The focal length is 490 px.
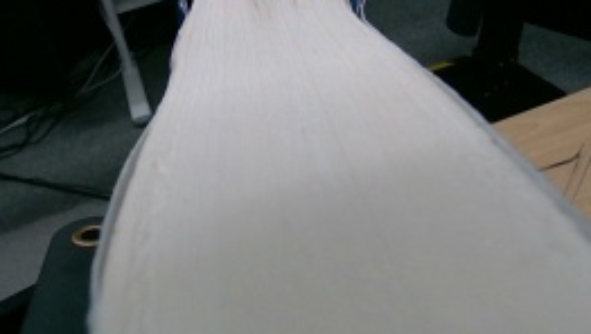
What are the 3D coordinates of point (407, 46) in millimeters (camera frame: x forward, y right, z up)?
(1853, 404, 443)

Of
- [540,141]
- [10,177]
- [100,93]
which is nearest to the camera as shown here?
[540,141]

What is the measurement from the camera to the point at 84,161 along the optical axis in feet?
4.966

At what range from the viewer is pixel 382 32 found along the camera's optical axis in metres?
1.944

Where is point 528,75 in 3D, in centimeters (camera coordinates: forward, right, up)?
(143.8, 64.4, 25.5)

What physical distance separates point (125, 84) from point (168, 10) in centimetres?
41.2

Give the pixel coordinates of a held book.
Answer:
(350,204)

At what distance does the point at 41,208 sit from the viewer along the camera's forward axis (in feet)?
4.505

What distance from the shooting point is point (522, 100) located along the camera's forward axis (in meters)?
1.360

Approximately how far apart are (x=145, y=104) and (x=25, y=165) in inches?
17.39

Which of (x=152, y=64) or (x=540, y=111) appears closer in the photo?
(x=540, y=111)

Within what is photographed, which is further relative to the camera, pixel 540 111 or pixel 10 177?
pixel 10 177

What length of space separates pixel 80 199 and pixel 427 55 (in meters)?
1.267

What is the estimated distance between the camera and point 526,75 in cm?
143.9

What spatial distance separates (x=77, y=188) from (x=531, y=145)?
1299 mm

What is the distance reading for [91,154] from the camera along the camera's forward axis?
60.48 inches

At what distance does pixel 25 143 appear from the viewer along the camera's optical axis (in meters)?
1.609

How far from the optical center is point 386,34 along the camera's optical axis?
1.921 m
